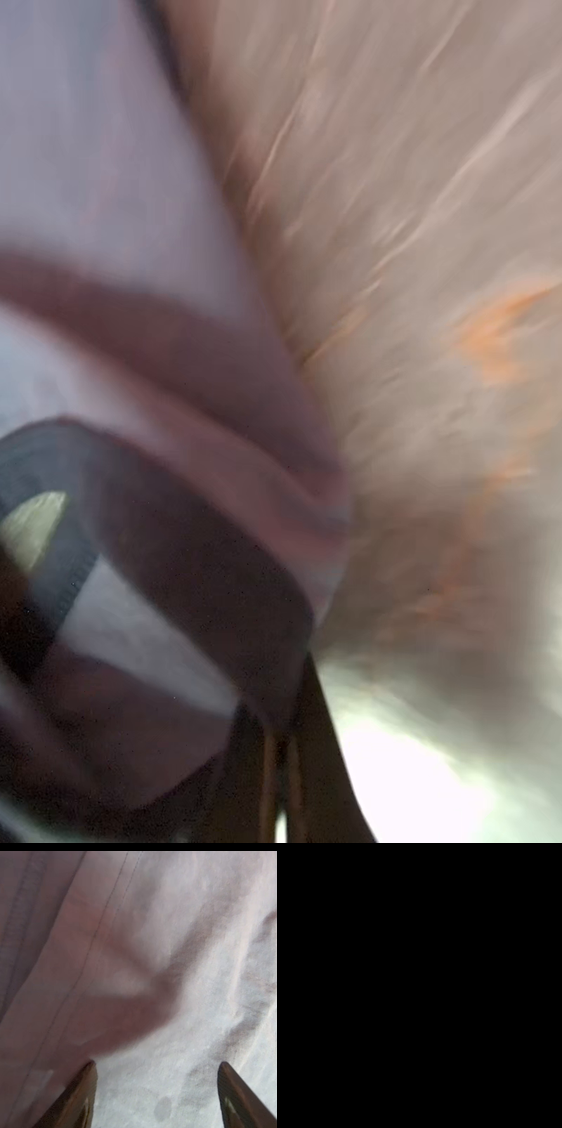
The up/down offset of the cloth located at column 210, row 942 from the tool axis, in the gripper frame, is 45 mm up.
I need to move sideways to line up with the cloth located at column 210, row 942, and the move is 35 mm right.
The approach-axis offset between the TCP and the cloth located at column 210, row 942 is 52 mm.
